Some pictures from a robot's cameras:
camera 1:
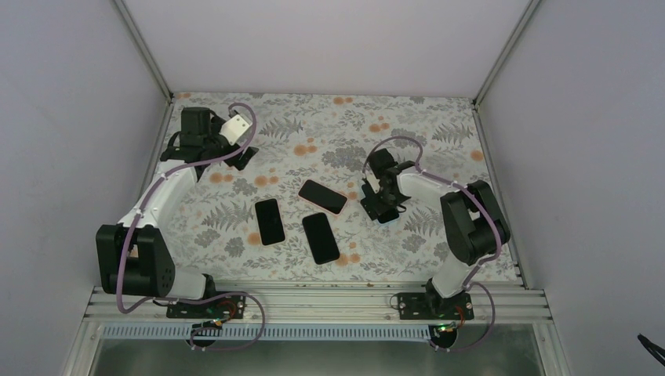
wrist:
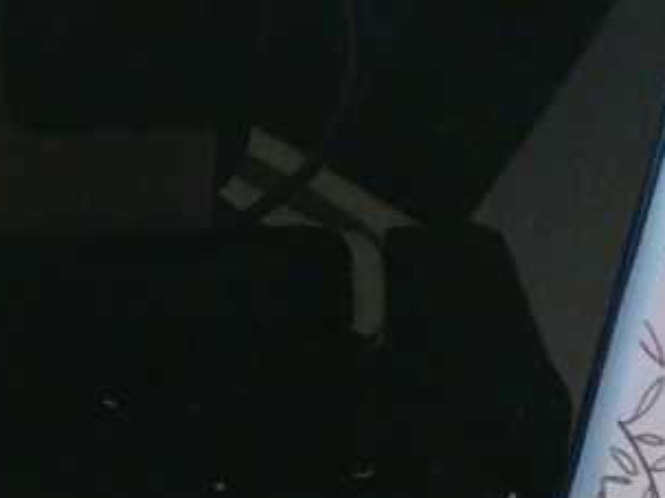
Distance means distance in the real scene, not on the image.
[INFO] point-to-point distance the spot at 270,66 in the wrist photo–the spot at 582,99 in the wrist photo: 3 centimetres
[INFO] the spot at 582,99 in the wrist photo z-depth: 10 centimetres
